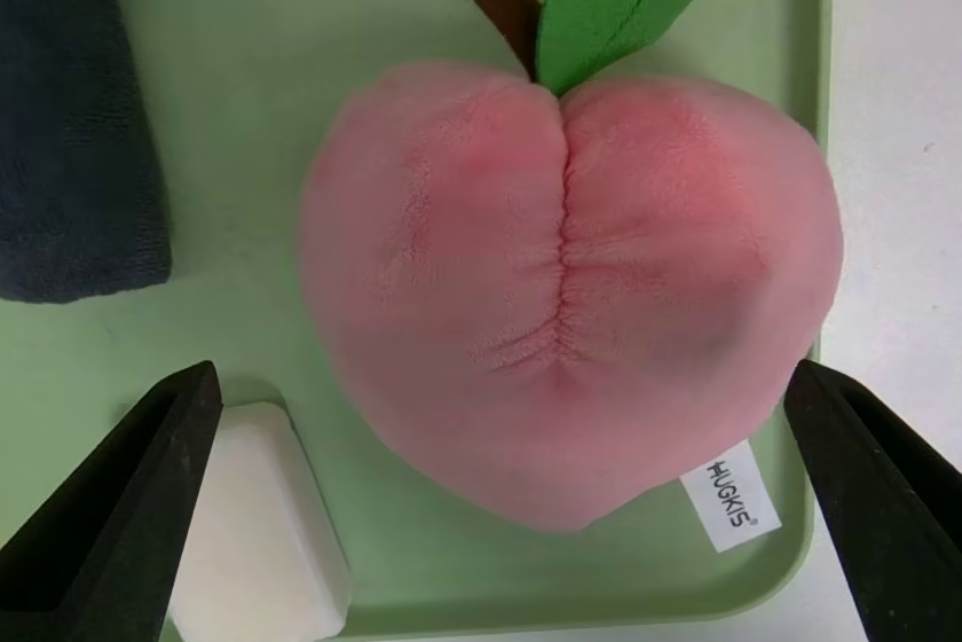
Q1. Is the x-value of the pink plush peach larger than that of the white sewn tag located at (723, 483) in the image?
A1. No.

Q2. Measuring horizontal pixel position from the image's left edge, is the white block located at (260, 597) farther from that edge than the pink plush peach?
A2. No.

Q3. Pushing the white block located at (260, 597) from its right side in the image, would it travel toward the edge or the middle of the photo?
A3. The edge.

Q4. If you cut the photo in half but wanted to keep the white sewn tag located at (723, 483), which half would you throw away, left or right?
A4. Left.

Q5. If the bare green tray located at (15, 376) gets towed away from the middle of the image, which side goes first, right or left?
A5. Left.

